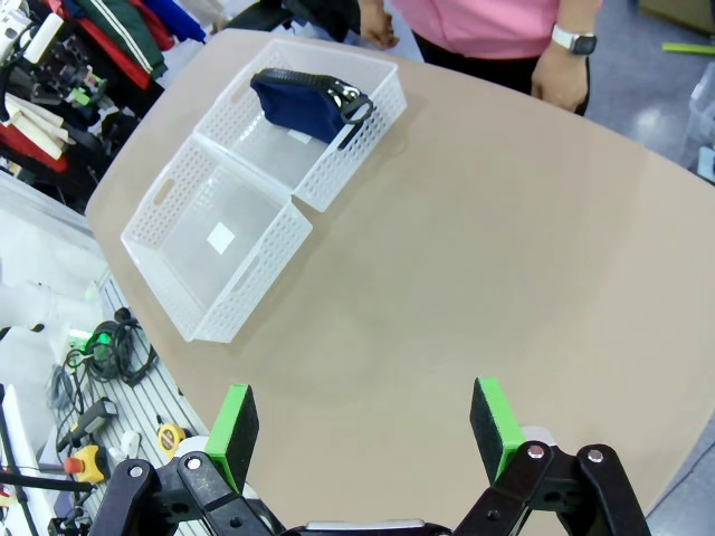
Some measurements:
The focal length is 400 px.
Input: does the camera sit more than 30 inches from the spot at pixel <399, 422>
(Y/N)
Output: N
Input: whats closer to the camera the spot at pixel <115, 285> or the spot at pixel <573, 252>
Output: The spot at pixel <573, 252>
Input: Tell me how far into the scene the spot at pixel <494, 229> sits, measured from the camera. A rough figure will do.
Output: 16 inches
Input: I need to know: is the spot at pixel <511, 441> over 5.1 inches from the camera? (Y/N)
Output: N
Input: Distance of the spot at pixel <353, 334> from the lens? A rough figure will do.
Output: 18 inches
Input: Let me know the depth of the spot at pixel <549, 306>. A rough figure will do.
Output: 15 inches
